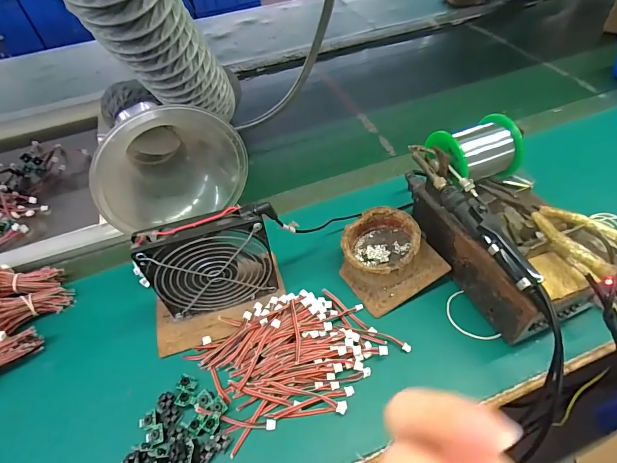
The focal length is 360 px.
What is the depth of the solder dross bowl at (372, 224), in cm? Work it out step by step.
Edges: (341, 240), (421, 240)
True span ≈ 9.1 cm
Apparent span = 421 - 341 = 80 px
Distance = focal length * true span / apparent span = 360 * 9.1 / 80 = 41.0 cm
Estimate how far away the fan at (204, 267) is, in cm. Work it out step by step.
Edges: (130, 253), (276, 217)
True span ≈ 15.3 cm
Apparent span = sqrt((276 - 130)^2 + (253 - 217)^2) = 150 px
Distance = focal length * true span / apparent span = 360 * 15.3 / 150 = 36.7 cm
